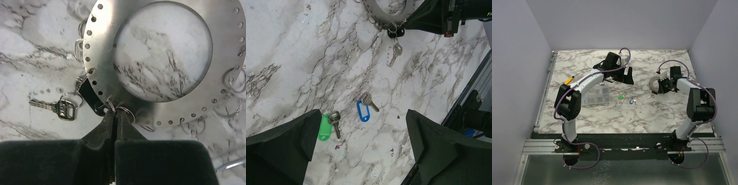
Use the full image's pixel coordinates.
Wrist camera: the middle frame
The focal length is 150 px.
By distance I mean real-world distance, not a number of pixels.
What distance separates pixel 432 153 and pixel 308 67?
0.22m

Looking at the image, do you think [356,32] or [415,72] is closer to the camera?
[356,32]

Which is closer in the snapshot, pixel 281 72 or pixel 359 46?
pixel 281 72

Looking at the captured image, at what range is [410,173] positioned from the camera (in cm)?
39.4

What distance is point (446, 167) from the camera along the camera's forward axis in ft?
0.24

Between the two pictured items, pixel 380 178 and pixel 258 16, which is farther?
pixel 380 178

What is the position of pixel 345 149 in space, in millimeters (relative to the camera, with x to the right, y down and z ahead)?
(-48, 107, 292)

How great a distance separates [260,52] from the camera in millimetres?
212

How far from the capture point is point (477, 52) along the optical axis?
50.2 centimetres

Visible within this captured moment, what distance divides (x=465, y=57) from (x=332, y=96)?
435mm

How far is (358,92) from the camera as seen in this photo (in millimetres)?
295

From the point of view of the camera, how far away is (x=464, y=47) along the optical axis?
462mm

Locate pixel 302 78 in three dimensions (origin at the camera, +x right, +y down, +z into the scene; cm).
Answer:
(-11.0, -2.5, 24.2)

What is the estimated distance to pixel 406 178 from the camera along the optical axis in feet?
1.28

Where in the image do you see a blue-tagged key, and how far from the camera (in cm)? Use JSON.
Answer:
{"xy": [363, 110], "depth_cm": 30.2}

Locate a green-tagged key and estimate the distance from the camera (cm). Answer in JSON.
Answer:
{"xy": [324, 127], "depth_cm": 26.5}

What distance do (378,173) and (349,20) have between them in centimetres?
32.4

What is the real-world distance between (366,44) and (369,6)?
7.3cm

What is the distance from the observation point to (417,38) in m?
0.36
